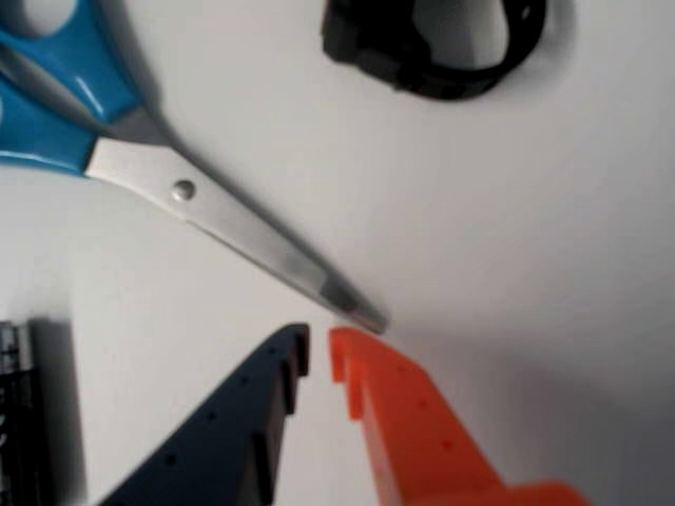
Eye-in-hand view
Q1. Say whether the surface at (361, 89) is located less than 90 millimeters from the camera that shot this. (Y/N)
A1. N.

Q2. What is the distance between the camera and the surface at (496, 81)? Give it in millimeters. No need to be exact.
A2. The surface at (496, 81) sits about 186 millimeters away.

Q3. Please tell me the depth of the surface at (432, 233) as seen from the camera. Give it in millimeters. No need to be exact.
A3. 195 millimeters.

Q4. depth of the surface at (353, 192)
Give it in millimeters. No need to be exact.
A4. I'd say 193 millimeters.

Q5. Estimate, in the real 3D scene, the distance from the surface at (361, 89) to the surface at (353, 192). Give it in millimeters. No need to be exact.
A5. About 22 millimeters.

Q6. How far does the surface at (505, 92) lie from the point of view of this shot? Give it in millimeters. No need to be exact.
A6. The camera is 193 millimeters from the surface at (505, 92).

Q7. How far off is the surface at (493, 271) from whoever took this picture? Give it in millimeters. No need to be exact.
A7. Roughly 197 millimeters from the viewpoint.

